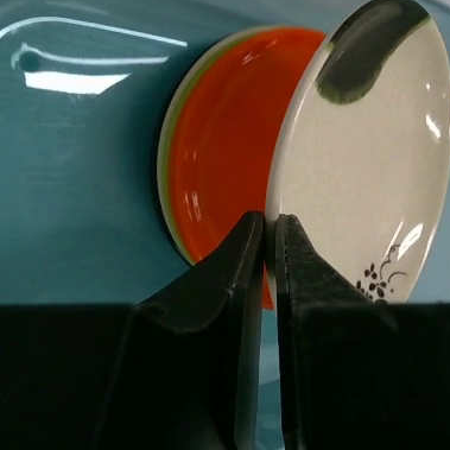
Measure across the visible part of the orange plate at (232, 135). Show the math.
Actual size ≈ 11.8 cm
Opposite edges: (186, 256), (265, 30)
Size in the image = √((265 − 186)² + (256 − 30)²) = 239 px
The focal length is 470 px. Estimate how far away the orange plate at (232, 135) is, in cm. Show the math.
Distance = focal length × actual size / size in the image = 470 × 11.8 / 239 = 23.2 cm
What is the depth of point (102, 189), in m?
0.232
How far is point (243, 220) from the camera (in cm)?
13.6
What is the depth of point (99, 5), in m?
0.223
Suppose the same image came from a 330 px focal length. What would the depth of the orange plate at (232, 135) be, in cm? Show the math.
Distance = focal length × actual size / size in the image = 330 × 11.8 / 239 = 16.3 cm
